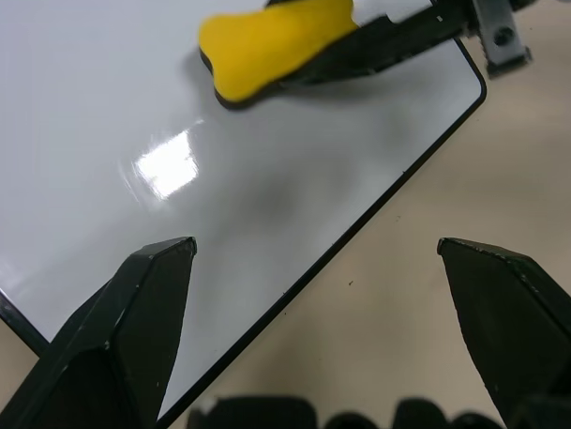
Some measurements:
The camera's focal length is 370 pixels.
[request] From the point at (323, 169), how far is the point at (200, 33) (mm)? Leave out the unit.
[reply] 81
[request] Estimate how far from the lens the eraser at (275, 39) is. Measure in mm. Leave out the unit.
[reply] 154
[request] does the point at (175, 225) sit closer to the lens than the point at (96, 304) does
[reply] No.
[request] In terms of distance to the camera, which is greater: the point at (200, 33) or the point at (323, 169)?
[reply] point at (323, 169)
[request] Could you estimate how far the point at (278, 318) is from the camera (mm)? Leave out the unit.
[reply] 160
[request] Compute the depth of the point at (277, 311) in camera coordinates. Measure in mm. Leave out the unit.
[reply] 160
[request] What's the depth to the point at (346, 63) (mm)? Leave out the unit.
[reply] 149
